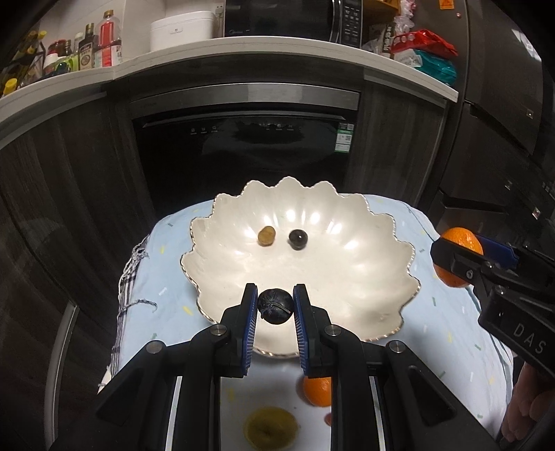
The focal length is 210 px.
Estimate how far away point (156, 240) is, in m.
0.313
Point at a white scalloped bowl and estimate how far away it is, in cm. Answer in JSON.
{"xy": [353, 265], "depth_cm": 29.0}
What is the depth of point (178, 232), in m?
0.332
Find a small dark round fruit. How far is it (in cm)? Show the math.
Pixel: (274, 301)
Edges: (275, 288), (275, 324)
Span in pixels = 324 - 288 = 36 px
True span ≈ 2.0 cm
Distance from the camera = focal length * true span / span in pixels = 210 * 2.0 / 36 = 11.7 cm
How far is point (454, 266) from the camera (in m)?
0.094
